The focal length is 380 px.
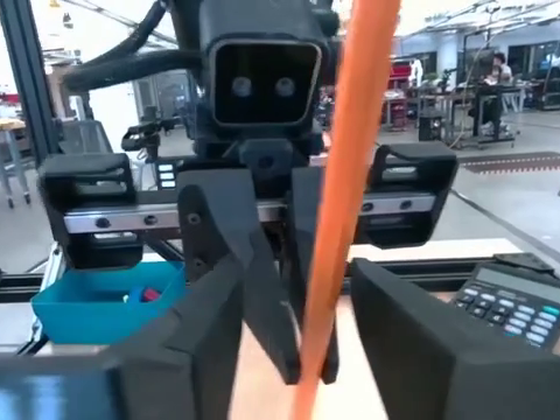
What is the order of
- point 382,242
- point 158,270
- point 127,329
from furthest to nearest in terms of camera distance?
point 158,270 → point 127,329 → point 382,242

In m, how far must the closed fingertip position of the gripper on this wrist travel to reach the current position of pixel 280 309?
0.02

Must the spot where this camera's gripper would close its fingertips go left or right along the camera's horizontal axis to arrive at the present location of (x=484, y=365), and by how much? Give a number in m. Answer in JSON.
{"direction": "right", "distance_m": 0.023}

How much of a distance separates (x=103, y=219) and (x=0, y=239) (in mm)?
3714

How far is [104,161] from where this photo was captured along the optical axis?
0.15m

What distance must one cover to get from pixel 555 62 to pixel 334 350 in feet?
20.71

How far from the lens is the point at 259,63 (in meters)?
0.15

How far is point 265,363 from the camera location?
17.45 inches

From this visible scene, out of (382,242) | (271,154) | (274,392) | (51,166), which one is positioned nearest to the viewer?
(51,166)

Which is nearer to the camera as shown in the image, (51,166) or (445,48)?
(51,166)

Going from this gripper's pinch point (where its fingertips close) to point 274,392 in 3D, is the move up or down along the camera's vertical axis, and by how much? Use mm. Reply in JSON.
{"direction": "down", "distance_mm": 175}

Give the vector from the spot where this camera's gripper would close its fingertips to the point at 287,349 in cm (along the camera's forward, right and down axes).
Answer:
(0.8, -0.5, 2.5)

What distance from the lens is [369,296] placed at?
0.09 meters

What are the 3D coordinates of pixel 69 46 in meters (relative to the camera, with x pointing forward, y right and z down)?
(4.250, -2.440, -1.899)

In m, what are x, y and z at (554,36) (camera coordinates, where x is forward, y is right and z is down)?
(4.863, 3.486, -2.201)

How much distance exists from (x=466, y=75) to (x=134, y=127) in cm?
468.2

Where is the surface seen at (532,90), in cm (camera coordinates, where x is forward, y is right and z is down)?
(511.6, 337.2, -160.0)

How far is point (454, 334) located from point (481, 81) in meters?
5.75

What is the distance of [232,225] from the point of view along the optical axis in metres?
0.14

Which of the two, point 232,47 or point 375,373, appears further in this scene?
point 232,47

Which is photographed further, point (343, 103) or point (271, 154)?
point (271, 154)

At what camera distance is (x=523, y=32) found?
191.73 inches

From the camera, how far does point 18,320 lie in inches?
79.52

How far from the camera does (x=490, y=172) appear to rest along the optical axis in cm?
432.3

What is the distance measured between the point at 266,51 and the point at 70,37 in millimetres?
5111

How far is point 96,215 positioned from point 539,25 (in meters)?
6.22

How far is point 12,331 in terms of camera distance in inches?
75.28
